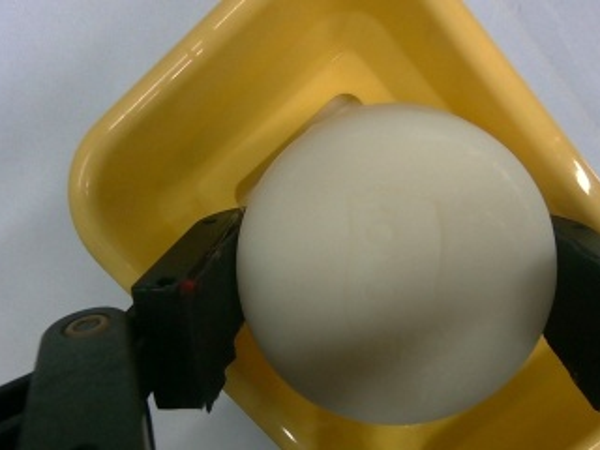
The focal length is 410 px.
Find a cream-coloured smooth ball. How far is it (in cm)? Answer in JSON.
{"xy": [396, 250], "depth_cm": 6.9}
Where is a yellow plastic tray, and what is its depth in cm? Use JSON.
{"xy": [177, 150], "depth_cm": 10.1}
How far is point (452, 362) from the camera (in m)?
0.072
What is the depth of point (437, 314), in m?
0.070
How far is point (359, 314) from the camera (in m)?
0.071
